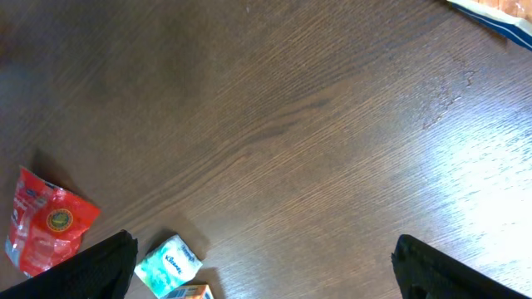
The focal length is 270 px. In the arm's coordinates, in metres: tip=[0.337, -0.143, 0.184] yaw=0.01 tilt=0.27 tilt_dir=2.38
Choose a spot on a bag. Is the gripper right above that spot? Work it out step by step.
Bag: at (52, 217)
Going straight down, the gripper lands at: (301, 139)
Gap right in the image ≈ -0.309 m
Gap up in the image ≈ -0.112 m
Image right, in the arm's axes = (cos(yaw), sin(yaw)) = (cos(0.01), sin(0.01)) = (1.000, 0.010)
Image up, in the arm's axes = (-sin(yaw), cos(yaw)) = (-0.010, 1.000)
Move = gap right × image right + gap up × image up = -0.309 × (1.000, 0.010) + (-0.112) × (-0.010, 1.000) = (-0.308, -0.115) m
New position = tip + move = (0.337, -0.143) + (-0.308, -0.115) = (0.029, -0.258) m
Distance to move = √((-0.308)² + (-0.115)²) = 0.329 m
Lined up (within 0.02 m)? 0.329 ≥ 0.02, so no
